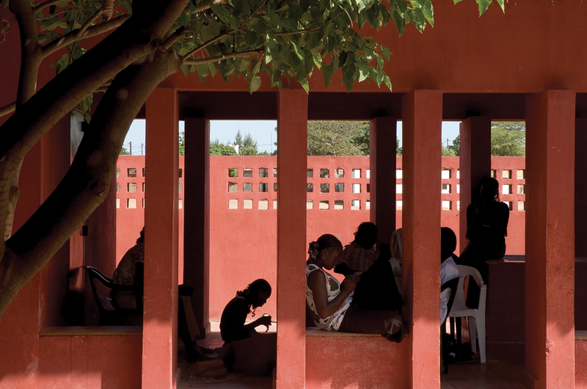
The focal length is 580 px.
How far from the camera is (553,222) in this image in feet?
14.4

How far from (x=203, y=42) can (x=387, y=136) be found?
4066 millimetres

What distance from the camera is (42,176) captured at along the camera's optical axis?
169 inches

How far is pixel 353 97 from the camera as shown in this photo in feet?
21.9

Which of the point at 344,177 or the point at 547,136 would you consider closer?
the point at 547,136

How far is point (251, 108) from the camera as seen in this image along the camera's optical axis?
6.74 meters

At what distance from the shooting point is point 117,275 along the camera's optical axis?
5.19 m

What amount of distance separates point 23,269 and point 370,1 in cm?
166

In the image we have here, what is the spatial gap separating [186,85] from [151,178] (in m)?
0.75

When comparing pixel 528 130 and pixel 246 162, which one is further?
pixel 246 162

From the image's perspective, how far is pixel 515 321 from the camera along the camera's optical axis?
5.91 meters

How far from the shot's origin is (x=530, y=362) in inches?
182

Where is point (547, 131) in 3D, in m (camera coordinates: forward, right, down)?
(4.39, 1.92, -0.48)

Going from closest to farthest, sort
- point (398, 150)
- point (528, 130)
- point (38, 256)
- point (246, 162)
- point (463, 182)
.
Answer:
point (38, 256)
point (528, 130)
point (463, 182)
point (246, 162)
point (398, 150)

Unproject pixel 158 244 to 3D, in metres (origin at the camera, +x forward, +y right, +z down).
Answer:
(4.35, -1.01, 0.37)

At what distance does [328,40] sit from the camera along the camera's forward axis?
289 centimetres

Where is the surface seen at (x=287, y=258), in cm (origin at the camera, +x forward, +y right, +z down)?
(437, -5, 48)

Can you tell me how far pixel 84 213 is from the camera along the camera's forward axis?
77.8 inches

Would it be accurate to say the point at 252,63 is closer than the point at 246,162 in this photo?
Yes

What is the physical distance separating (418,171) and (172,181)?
1.87 meters

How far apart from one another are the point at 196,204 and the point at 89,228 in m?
1.49

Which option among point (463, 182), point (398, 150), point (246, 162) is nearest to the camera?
point (463, 182)

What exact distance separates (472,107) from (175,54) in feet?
16.7
